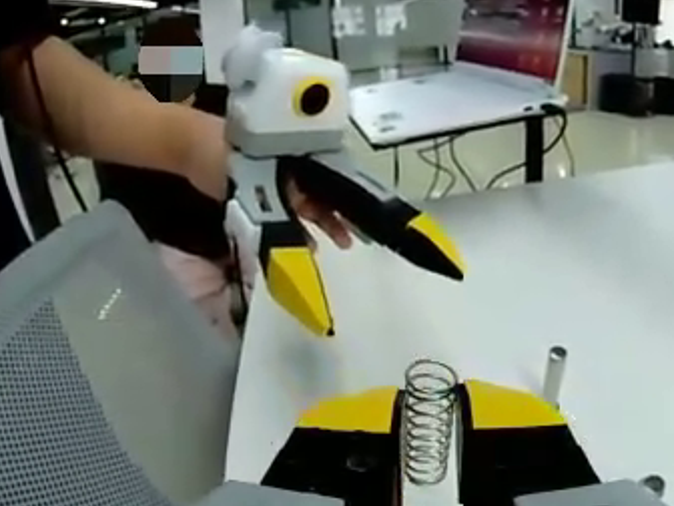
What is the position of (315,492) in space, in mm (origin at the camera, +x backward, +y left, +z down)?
(-68, 6, 43)

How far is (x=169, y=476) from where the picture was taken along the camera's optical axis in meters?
0.237

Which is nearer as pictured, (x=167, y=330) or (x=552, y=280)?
(x=167, y=330)

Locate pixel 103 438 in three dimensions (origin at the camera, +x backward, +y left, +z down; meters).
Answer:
(-0.211, 0.144, 0.113)

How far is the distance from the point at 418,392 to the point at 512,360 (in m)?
0.222

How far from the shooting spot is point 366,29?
204.70 inches

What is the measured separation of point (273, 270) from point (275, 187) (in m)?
0.065

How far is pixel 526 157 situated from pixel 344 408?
713mm

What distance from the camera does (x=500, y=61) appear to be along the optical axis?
0.566m

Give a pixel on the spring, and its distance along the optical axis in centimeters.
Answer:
[428,420], 12.3 centimeters

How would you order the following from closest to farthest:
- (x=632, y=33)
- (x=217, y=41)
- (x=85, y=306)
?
(x=85, y=306) < (x=632, y=33) < (x=217, y=41)

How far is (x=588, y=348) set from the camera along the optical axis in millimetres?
297

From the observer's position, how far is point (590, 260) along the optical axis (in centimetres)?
40.5

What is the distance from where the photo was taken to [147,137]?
31.8 centimetres

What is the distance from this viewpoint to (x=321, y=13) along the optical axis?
5.207m

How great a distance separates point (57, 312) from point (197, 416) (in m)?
0.126

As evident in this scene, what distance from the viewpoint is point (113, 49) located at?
5191 mm

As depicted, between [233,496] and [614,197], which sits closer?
[233,496]
